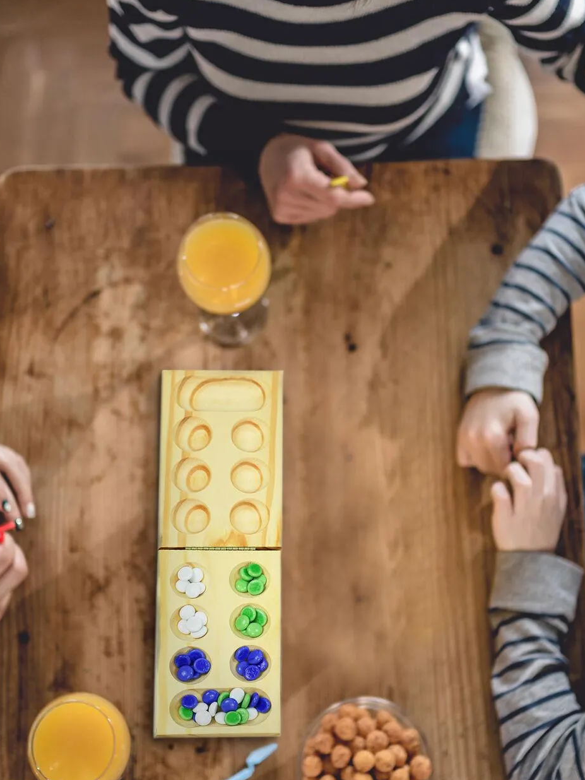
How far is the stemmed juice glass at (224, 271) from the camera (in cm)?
100.3
